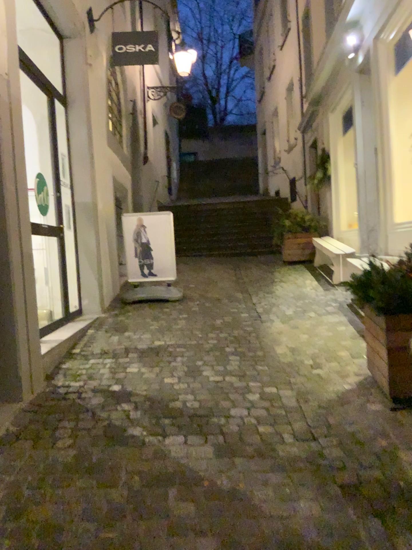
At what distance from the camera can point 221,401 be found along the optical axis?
112 inches

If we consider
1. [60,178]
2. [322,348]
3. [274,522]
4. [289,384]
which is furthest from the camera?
[60,178]

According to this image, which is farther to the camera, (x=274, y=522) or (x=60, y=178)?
(x=60, y=178)

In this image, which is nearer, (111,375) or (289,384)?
(289,384)

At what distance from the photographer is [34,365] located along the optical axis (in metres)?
3.00

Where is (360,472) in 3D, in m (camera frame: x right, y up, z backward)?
(0.70, -0.92, -2.06)

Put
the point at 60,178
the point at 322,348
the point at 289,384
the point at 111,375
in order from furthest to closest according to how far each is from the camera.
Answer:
the point at 60,178 > the point at 322,348 > the point at 111,375 > the point at 289,384

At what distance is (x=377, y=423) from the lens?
246 centimetres

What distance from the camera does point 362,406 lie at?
2.66 meters

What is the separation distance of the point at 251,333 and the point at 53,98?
3052mm

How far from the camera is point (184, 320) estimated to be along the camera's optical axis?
4.82 metres

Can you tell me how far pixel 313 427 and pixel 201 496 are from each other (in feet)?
2.71

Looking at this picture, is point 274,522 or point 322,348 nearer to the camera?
point 274,522

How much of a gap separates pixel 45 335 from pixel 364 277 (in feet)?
8.59

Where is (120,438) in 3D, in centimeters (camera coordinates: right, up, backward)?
(-45, -90, -242)

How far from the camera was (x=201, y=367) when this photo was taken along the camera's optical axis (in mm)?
3447

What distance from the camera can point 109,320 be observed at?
4859 millimetres

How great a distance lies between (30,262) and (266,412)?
1796 millimetres

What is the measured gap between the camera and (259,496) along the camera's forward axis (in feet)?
6.33

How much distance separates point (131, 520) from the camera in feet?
5.87

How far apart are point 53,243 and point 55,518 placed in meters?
3.07

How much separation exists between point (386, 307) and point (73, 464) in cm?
181

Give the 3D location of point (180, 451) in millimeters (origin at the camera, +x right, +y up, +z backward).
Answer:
(-124, -909, -2279)
